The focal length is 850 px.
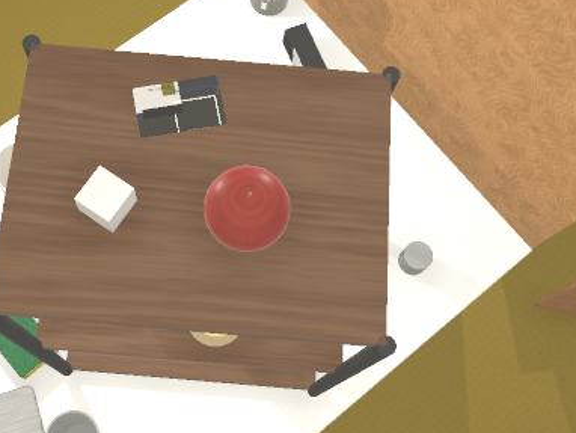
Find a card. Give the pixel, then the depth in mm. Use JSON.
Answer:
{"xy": [178, 106], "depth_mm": 831}

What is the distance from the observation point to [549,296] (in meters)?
2.014

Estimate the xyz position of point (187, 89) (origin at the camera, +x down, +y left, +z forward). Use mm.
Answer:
(-127, 100, 837)

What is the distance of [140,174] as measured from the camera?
80.9 cm

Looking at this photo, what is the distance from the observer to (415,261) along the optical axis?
1.305 metres

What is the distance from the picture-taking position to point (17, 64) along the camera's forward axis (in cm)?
213.2

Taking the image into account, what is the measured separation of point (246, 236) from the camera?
0.742 metres

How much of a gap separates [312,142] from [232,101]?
0.293 feet

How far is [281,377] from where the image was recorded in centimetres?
126.2

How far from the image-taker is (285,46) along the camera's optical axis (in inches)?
55.91

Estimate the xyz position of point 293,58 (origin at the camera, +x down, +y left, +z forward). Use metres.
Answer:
(-0.264, -0.009, 1.404)

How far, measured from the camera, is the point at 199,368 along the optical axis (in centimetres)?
125.3
